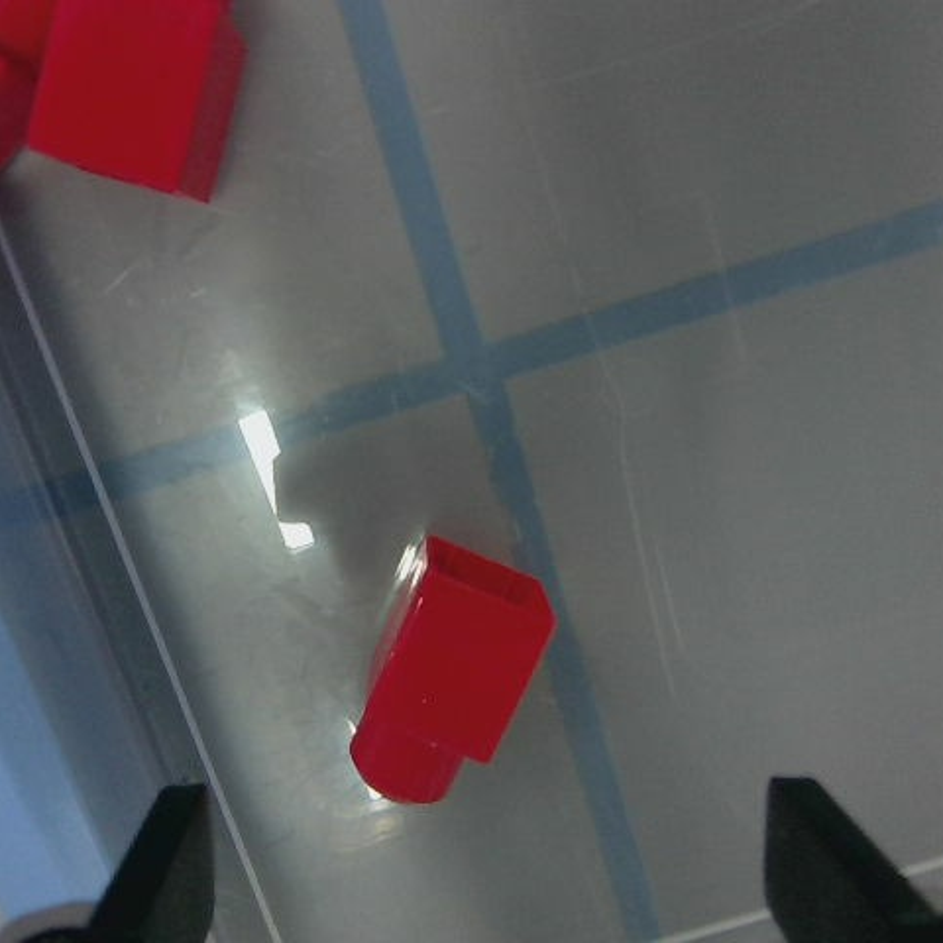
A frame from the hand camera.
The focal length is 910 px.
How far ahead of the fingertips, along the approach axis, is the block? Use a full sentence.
The fingertips would draw level with the block after a forward move of 4.4 cm.
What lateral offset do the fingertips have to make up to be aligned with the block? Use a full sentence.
Seen from the wrist camera, the block is offset from the fingertips by 0.3 cm to the left.
